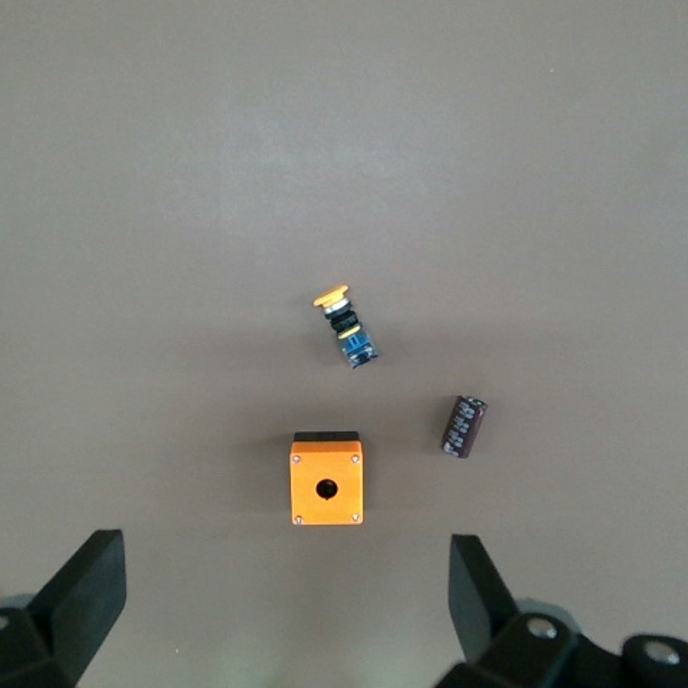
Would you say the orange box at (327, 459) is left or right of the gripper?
right
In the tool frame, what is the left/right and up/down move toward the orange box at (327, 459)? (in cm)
right 1.3 and down 9.7
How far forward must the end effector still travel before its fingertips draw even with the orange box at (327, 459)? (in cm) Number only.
38.0
